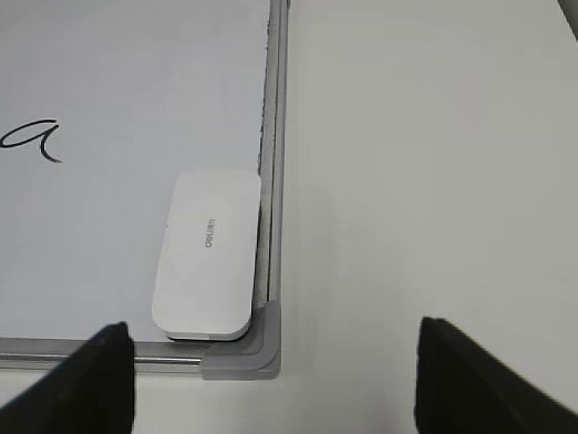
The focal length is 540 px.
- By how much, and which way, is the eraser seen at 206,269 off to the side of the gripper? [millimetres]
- 38 millimetres left
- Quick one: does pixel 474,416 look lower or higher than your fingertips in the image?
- lower
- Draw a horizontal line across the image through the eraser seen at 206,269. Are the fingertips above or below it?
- below
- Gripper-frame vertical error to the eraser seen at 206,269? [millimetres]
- 82 millimetres down
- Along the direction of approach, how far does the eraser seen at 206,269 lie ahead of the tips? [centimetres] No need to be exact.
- 21 centimetres
